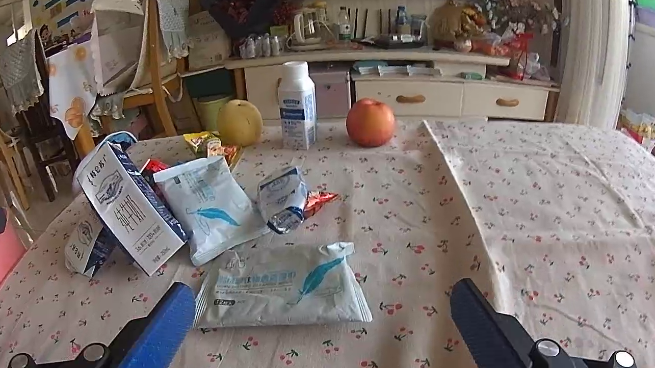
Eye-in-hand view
Scanning this photo from top to bottom, which of the white bottle located at (296,106) or the flat pouch do you reach last? The flat pouch.
If the flat pouch were moved to exactly where the apple is, would it look smaller in the photo? Yes.
If the image is revealed gradually from the bottom up, which of the white bottle located at (296,106) or the flat pouch appears first? The flat pouch.
